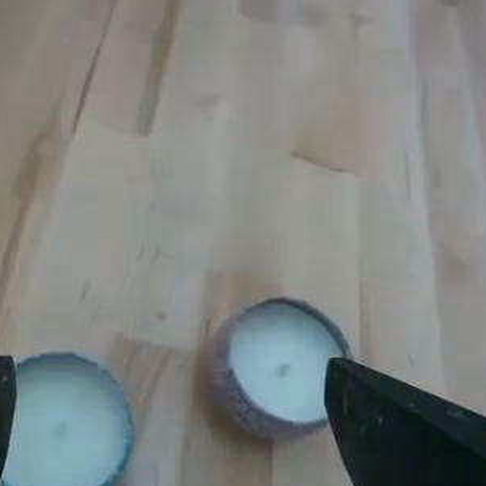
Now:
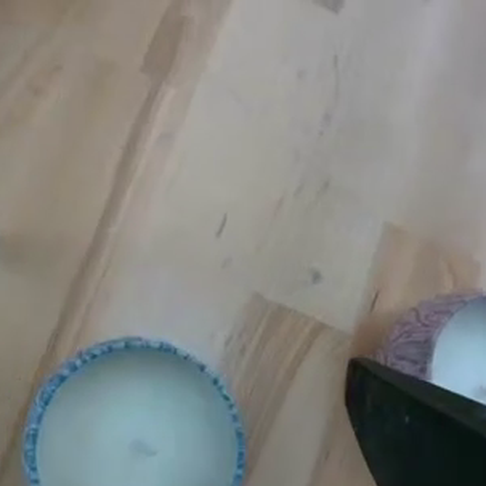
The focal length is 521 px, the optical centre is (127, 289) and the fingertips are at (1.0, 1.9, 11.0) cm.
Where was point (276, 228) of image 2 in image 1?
[127, 287]
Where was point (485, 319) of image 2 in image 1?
[265, 317]
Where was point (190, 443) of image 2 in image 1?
[96, 421]
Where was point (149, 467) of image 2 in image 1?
[70, 440]
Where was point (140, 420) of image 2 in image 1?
[59, 409]
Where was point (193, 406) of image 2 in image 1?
[95, 395]
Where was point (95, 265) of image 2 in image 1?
out of view
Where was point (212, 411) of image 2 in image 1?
[109, 397]
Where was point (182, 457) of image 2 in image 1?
[91, 432]
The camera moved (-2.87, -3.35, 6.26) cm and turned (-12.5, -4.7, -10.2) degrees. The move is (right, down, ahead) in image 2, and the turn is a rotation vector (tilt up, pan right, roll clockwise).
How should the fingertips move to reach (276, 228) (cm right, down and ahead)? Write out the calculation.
Same point in image 1: (127, 287)
Lens distortion: small
Corrected for the turn = (127, 287) rotated by (12.5, 4.7, 10.2) degrees = (181, 176)
Shift in x = 181 − 276 = -95 px
Pixels from centre = 181 − 127 = 54 px
Depth = (focal length × move right − pixels from centre × move ahead) ÷ shift = (521 × (-2.87) − 54 × 6.26) ÷ (-95) = (-1495.27 − 338.04) ÷ (-95) = -1833.31 ÷ (-95) = 19.3 cm
Right of the camera = (x − centre x) × depth ÷ focal length = (276 − 127) × 19.3 ÷ 521 = 5.5 cm
Down from the camera = (y − centre y) × depth ÷ focal length = (228 − 289) × 19.3 ÷ 521 = -2.3 cm
Offset = (right, down, depth) − fingertips = (5.5, -2.3, 19.3) − (1.0, 1.9, 11.0) = (4.5, -4.2, 8.3) cm
Would closing now pinch that exact spot? no
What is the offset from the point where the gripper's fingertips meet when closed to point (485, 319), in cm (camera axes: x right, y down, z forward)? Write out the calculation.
Same point in image 1: (265, 317)
Lens distortion: small
Corrected for the turn = (265, 317) rotated by (12.5, 4.7, 10.2) degrees = (316, 231)
Shift in x = 316 − 485 = -169 px
Pixels from centre = 316 − 127 = 189 px
Depth = (focal length × move right − pixels from centre × move ahead) ÷ shift = (521 × (-2.87) − 189 × 6.26) ÷ (-169) = (-1495.27 − 1183.14) ÷ (-169) = -2678.41 ÷ (-169) = 15.8 cm
Right of the camera = (x − centre x) × depth ÷ focal length = (485 − 127) × 15.8 ÷ 521 = 10.9 cm
Down from the camera = (y − centre y) × depth ÷ focal length = (319 − 289) × 15.8 ÷ 521 = 0.9 cm
Offset = (right, down, depth) − fingertips = (10.9, 0.9, 15.8) − (1.0, 1.9, 11.0) = (9.9, -1.0, 4.8) cm
Would closing now pinch that exact spot? no
